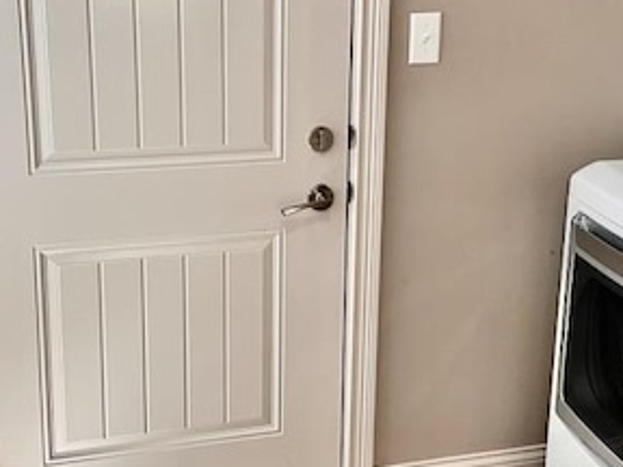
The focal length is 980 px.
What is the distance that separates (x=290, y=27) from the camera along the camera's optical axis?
2091 millimetres

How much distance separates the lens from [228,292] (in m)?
2.23

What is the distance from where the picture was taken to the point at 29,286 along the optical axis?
6.89 ft

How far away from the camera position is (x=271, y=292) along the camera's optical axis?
227 cm

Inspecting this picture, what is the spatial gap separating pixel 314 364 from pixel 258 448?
25 cm

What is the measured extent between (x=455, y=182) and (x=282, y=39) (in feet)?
1.78

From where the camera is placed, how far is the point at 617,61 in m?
2.32

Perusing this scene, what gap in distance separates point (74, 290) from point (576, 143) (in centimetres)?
122

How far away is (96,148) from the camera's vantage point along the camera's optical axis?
6.74 feet

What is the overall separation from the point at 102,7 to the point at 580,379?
1.33 meters

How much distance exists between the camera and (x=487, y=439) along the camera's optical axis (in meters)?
2.57

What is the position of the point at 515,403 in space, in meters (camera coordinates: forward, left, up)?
(2.55, -0.52, -0.43)

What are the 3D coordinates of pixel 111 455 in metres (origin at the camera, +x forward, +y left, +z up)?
(2.27, 0.46, -0.51)

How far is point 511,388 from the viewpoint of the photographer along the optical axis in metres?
2.53

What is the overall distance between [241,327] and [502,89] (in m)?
0.82

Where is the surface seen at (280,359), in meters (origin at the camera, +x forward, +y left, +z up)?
(2.32, 0.07, -0.30)

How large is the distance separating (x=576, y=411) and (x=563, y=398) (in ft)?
0.18

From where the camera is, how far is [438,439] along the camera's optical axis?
2.52m
